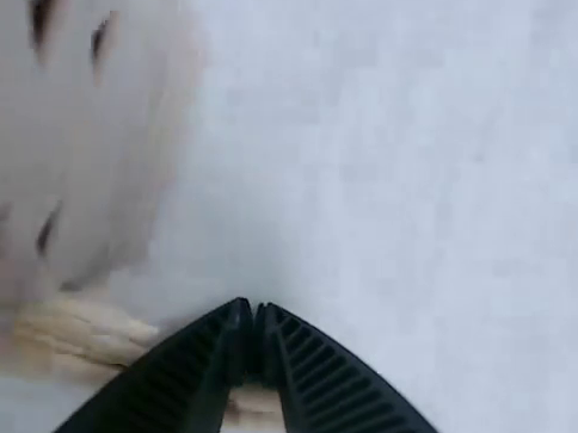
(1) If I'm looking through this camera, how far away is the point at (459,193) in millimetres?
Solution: 139
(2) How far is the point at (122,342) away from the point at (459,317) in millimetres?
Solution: 86
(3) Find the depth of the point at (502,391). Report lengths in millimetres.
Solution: 142
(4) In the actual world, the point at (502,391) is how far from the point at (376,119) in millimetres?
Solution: 79
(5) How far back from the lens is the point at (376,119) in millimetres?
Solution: 137
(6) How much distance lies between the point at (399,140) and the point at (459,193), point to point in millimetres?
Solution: 21
